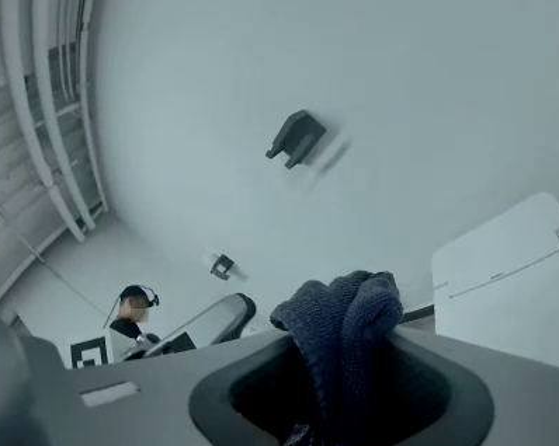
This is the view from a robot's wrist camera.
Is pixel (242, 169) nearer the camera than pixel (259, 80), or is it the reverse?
The closer one is pixel (259, 80).
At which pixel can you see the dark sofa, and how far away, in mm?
I'd need a view that shows the dark sofa, and this one doesn't.
